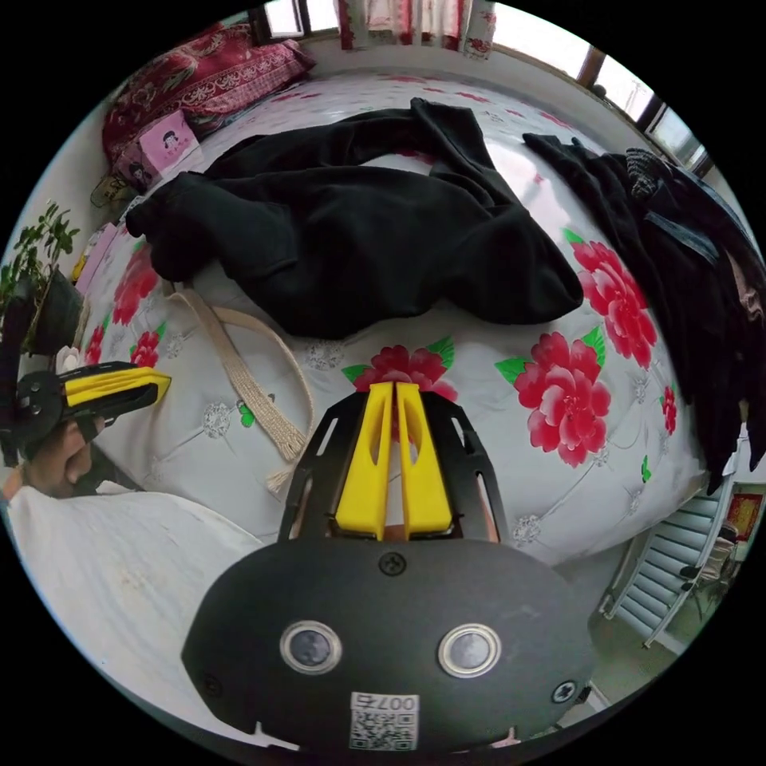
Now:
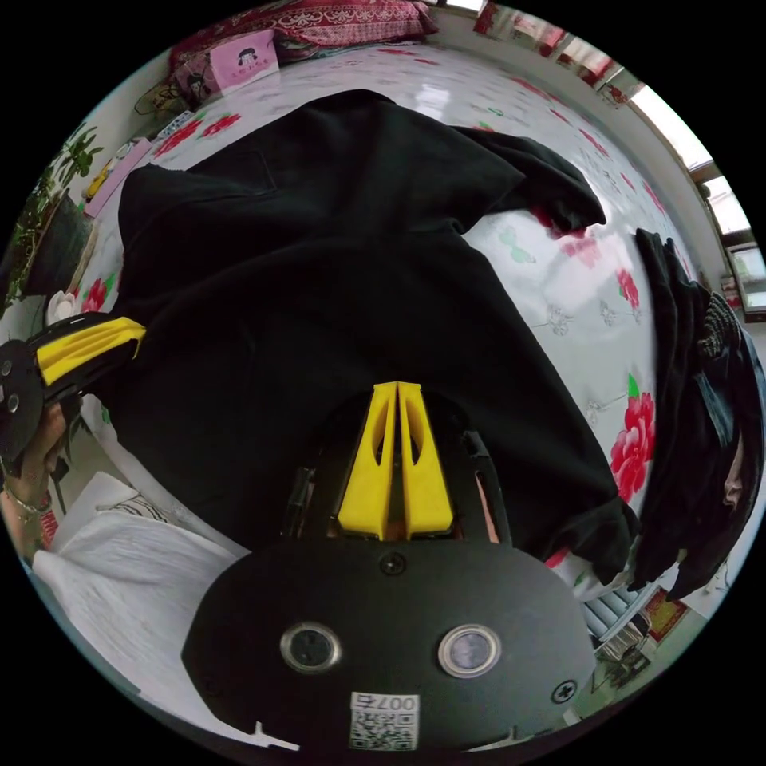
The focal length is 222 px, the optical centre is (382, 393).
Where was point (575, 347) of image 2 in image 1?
hidden
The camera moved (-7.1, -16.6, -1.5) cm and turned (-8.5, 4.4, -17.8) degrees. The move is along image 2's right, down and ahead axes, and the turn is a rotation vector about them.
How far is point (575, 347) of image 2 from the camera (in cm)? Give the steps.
In image 1: hidden, so can't triangulate
Estimated depth ≈ 21.0 cm
